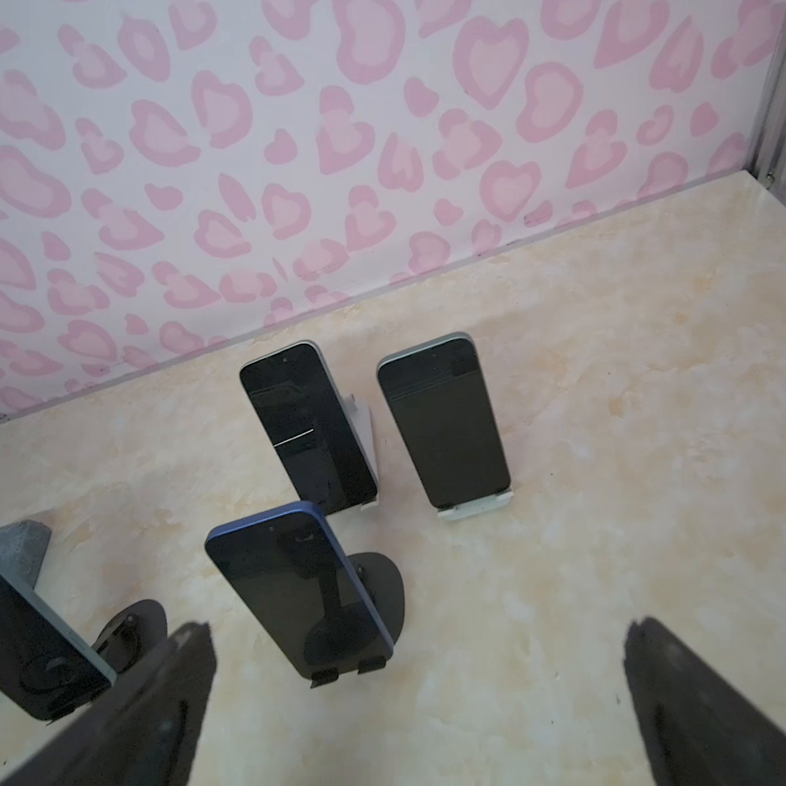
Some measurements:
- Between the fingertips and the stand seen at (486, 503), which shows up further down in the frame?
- The fingertips are further down in the frame.
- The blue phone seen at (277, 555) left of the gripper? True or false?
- true
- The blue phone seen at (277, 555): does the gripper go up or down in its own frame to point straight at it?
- It's down.
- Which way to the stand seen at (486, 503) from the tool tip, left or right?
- Looks like right.
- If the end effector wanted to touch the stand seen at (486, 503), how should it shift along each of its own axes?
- Go 60 mm right, 156 mm down and 236 mm forward.
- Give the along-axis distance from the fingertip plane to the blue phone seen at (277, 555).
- Looks like 130 mm.
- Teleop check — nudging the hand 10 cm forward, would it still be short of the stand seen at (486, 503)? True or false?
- true
